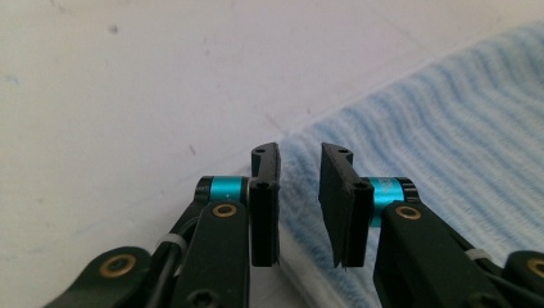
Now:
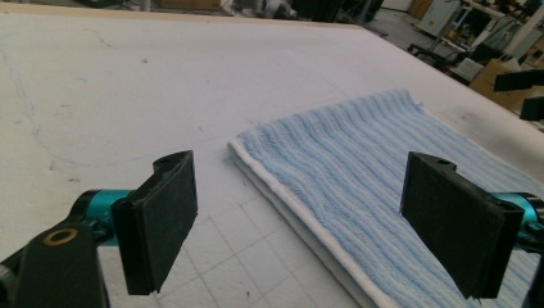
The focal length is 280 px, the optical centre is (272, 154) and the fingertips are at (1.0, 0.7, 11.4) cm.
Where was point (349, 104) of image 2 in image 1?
[438, 73]
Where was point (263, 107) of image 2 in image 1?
[294, 91]
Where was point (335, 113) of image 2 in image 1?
[415, 95]
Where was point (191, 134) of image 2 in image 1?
[177, 162]
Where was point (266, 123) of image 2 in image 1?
[297, 135]
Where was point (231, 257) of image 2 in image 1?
out of view
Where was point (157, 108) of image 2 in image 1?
[124, 118]
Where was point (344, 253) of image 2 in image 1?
out of view
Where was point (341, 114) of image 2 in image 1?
[426, 95]
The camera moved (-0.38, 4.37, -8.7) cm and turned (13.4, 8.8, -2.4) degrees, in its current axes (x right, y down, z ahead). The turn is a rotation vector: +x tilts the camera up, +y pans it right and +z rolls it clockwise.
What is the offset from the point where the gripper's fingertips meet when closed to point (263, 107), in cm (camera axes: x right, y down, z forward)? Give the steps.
Match in image 1: (294, 91)
Lens distortion: small
Corrected for the turn = (294, 91) rotated by (-13.4, -8.8, 2.4) degrees = (252, 158)
Disparity in y = 158 - 107 = 51 px
Pixels from centre = 158 - 154 = 4 px
Depth = (focal length * move down - pixels from centre * move ahead) / disparity = (280 * 4.37 - 4 * (-8.7)) / 51 = (1223.6 - (-34.8)) / 51 = 1258.4 / 51 = 24.7 cm
Right of the camera = (x - centre x) * depth / focal length = (263 - 272) * 24.7 / 280 = -0.8 cm
Down from the camera = (y - centre y) * depth / focal length = (107 - 154) * 24.7 / 280 = -4.1 cm
From the fingertips = (right, down, depth) - fingertips = (-0.8, -4.1, 24.7) - (1.0, 0.7, 11.4) = (-1.8, -4.8, 13.3) cm
Between the fingers? no
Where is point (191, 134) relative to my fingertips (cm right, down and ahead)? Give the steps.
Match in image 1: (177, 162)
Lens distortion: small
Corrected for the turn = (177, 162) rotated by (-13.4, -8.8, 2.4) degrees = (120, 227)
Disparity in y = 227 - 134 = 93 px
Pixels from centre = 227 - 154 = 73 px
Depth = (focal length * move down - pixels from centre * move ahead) / disparity = (280 * 4.37 - 73 * (-8.7)) / 93 = (1223.6 - (-635.1)) / 93 = 1858.7 / 93 = 20.0 cm
Right of the camera = (x - centre x) * depth / focal length = (191 - 272) * 20.0 / 280 = -5.8 cm
Down from the camera = (y - centre y) * depth / focal length = (134 - 154) * 20.0 / 280 = -1.4 cm
From the fingertips = (right, down, depth) - fingertips = (-5.8, -1.4, 20.0) - (1.0, 0.7, 11.4) = (-6.8, -2.1, 8.6) cm
Between the fingers? no
